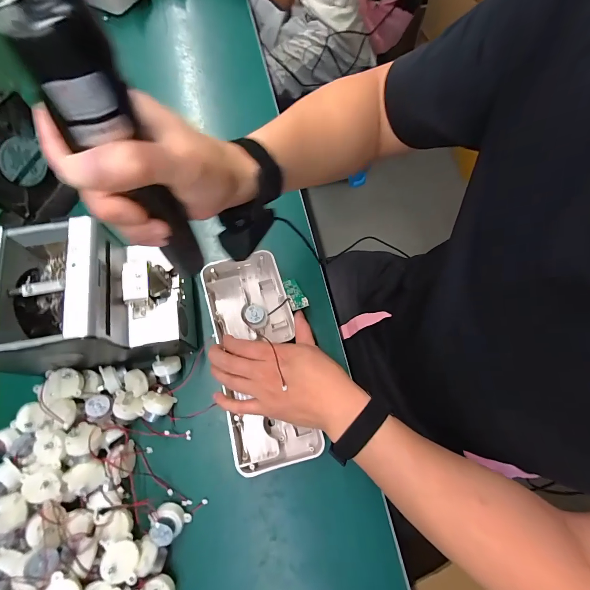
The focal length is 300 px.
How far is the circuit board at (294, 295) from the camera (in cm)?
41.1
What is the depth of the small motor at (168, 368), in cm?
38.4
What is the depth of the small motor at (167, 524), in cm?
32.8
